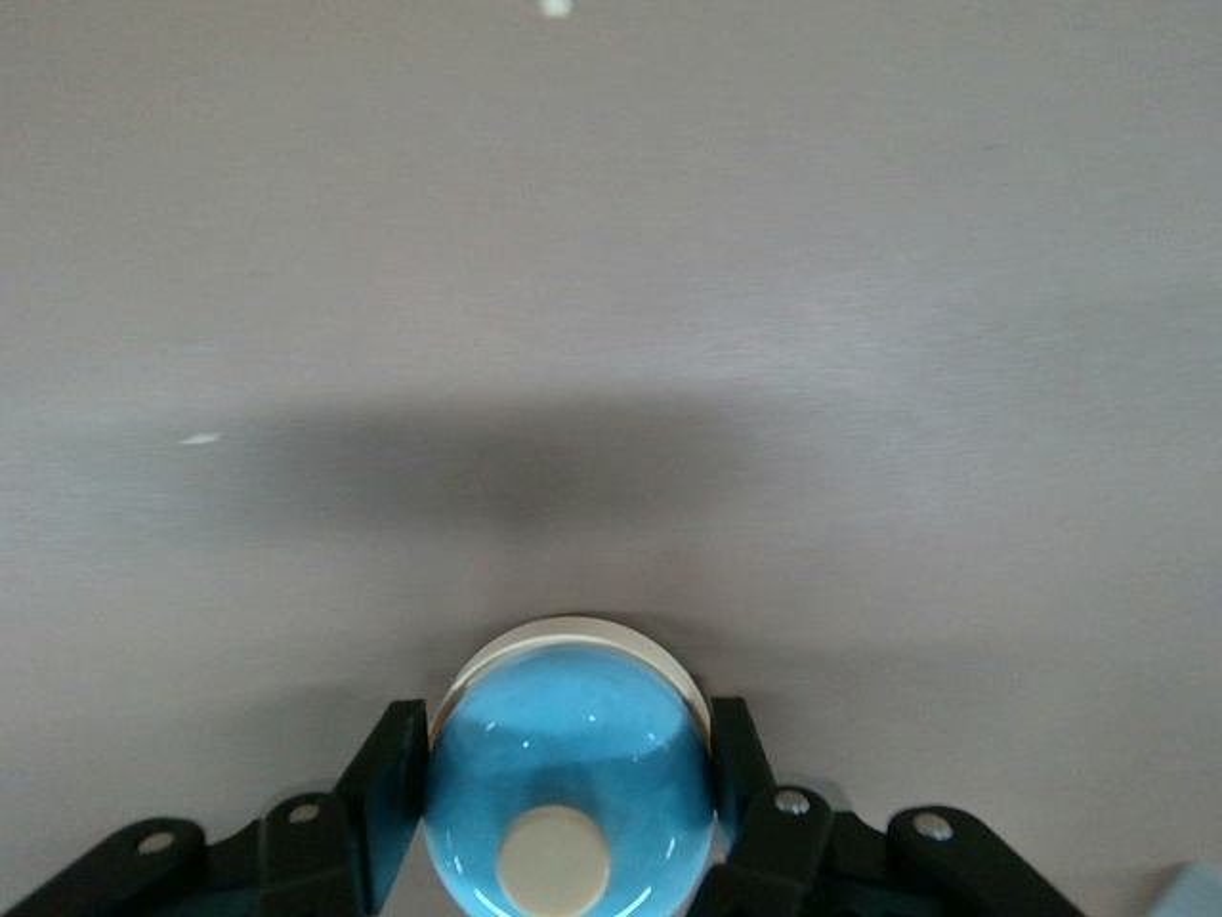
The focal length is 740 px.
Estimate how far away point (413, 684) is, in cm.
16.7
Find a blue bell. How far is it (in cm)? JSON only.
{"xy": [568, 791], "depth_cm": 12.7}
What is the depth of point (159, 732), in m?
0.171
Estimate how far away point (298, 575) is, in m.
0.168
